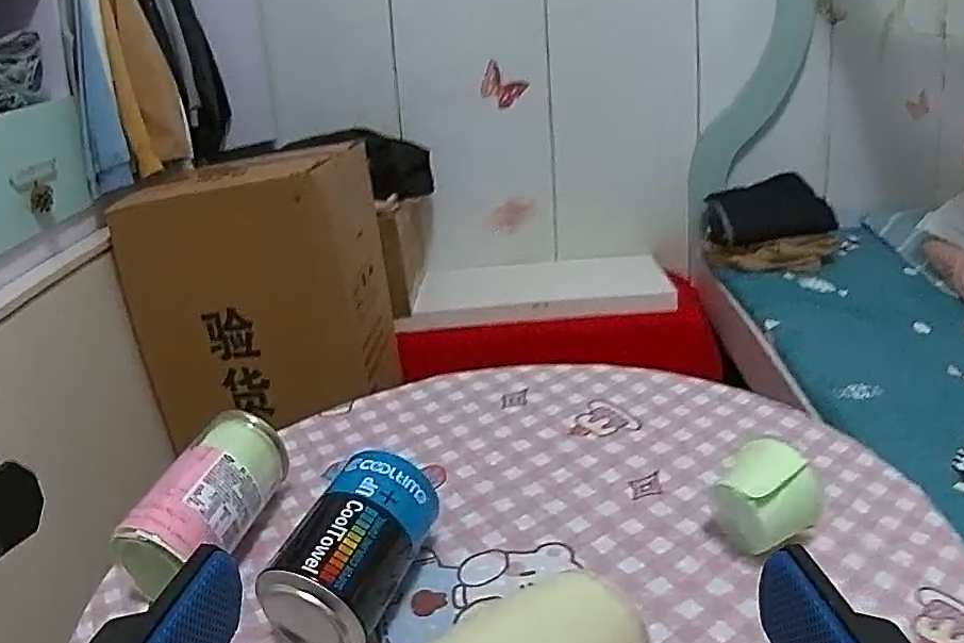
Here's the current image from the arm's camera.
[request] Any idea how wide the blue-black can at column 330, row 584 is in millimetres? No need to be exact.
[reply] 62 millimeters
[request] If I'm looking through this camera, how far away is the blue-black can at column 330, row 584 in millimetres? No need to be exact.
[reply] 294 millimeters
